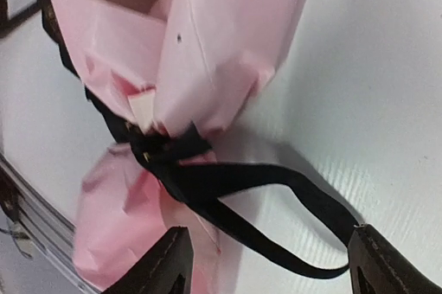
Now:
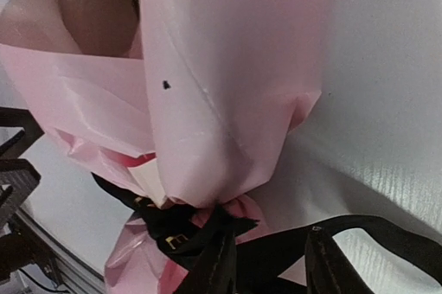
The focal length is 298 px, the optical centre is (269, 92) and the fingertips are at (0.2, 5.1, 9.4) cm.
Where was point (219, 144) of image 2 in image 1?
[200, 84]
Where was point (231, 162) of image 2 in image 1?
[206, 99]
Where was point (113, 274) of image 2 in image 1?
[92, 188]
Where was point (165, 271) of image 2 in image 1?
[138, 185]
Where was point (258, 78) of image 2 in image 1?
[237, 49]
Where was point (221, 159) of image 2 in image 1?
[199, 96]
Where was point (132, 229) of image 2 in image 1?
[114, 153]
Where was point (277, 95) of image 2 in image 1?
[246, 63]
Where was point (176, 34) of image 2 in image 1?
[194, 10]
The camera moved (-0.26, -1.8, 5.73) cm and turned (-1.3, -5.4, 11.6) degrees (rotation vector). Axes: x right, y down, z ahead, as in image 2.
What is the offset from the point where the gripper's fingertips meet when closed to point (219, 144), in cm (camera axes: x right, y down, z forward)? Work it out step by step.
In image 1: (200, 84)
Lens distortion: small
Corrected for the turn = (200, 84) rotated by (1.3, 5.4, -11.6) degrees = (228, 88)
Shift in y = 88 - 144 = -56 px
Pixels from centre = 88 - 92 = -4 px
Depth = (focal length * move down - pixels from centre * move ahead) / shift = (298 * (-1.8) - (-4) * 5.73) / (-56) = (-536.4 - (-22.92)) / (-56) = -513.48 / (-56) = 9.2 cm
Right of the camera = (x - centre x) * depth / focal length = (219 - 269) * 9.2 / 298 = -1.5 cm
Down from the camera = (y - centre y) * depth / focal length = (144 - 92) * 9.2 / 298 = 1.6 cm
Offset = (right, down, depth) - fingertips = (-1.5, 1.6, 9.2) - (0.2, 5.1, 9.4) = (-1.7, -3.5, -0.2) cm
Between the fingers? no
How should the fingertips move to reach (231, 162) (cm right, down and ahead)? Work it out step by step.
In image 1: (206, 99)
Lens distortion: small
Corrected for the turn = (206, 99) rotated by (1.3, 5.4, -11.6) degrees = (237, 102)
Shift in y = 102 - 162 = -60 px
Pixels from centre = 102 - 92 = 10 px
Depth = (focal length * move down - pixels from centre * move ahead) / shift = (298 * (-1.8) - 10 * 5.73) / (-60) = (-536.4 - 57.3) / (-60) = -593.7 / (-60) = 9.9 cm
Right of the camera = (x - centre x) * depth / focal length = (231 - 269) * 9.9 / 298 = -1.3 cm
Down from the camera = (y - centre y) * depth / focal length = (162 - 92) * 9.9 / 298 = 2.3 cm
Offset = (right, down, depth) - fingertips = (-1.3, 2.3, 9.9) - (0.2, 5.1, 9.4) = (-1.5, -2.8, 0.5) cm
Between the fingers? no
